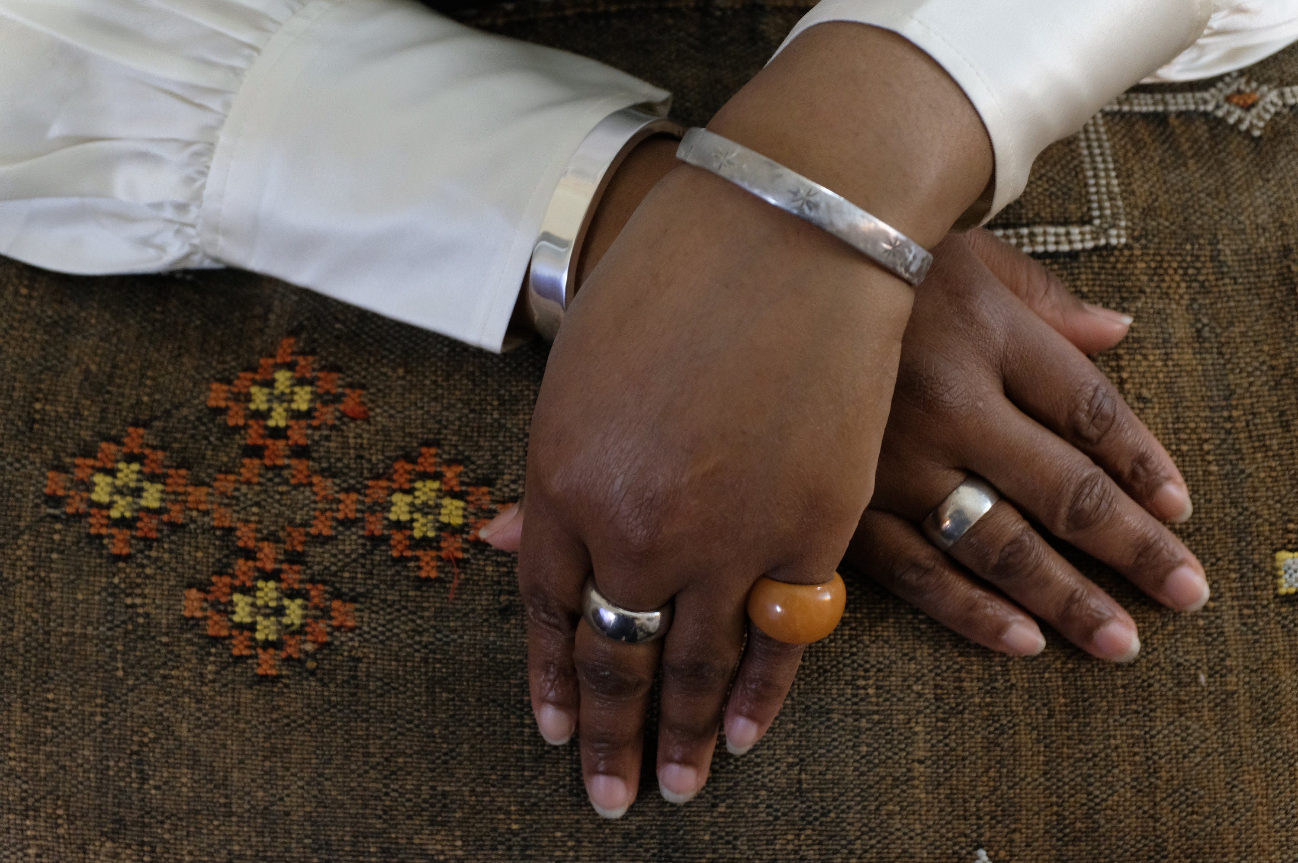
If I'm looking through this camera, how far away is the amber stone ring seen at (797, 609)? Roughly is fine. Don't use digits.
thirty centimetres
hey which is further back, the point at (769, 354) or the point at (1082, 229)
the point at (1082, 229)
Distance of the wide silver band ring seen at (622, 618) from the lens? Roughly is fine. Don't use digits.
thirty-one centimetres
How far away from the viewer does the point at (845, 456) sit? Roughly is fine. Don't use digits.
twenty-nine centimetres
